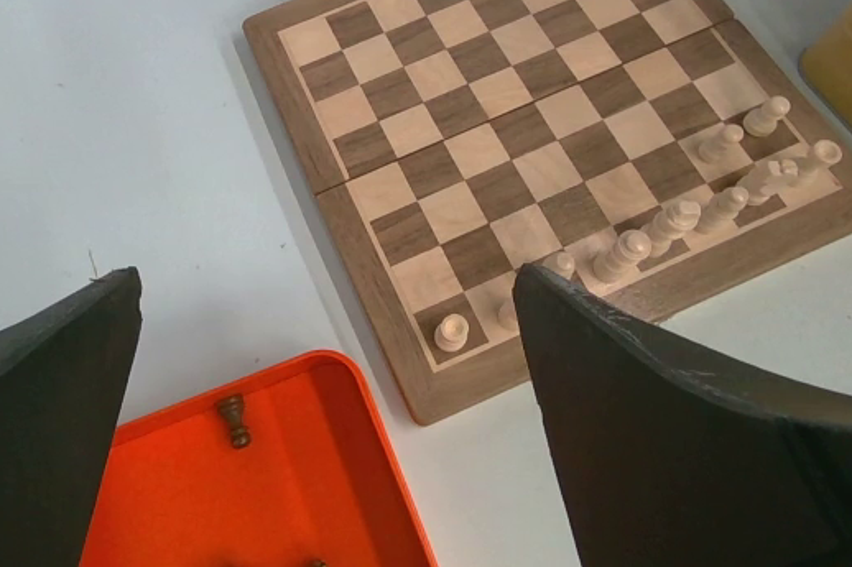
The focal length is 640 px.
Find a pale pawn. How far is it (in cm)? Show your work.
Location: (762, 119)
Endpoints: (750, 132), (785, 97)
Apparent size = √((785 - 750)² + (132 - 97)²) = 49 px
Real size ≈ 2.6 cm
Distance from the camera = focal length × real size / apparent size = 640 × 2.6 / 49 = 34.0 cm
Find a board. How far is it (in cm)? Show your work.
Location: (499, 97)
Endpoints: (330, 225), (750, 38)
Apparent size = √((750 - 330)² + (225 - 38)²) = 460 px
Real size ≈ 28.3 cm
Distance from the camera = focal length × real size / apparent size = 640 × 28.3 / 460 = 39.4 cm
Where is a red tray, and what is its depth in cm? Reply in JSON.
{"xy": [191, 508], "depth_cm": 34.4}
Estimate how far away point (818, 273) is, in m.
0.36
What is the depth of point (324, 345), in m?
0.37
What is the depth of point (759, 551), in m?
0.07
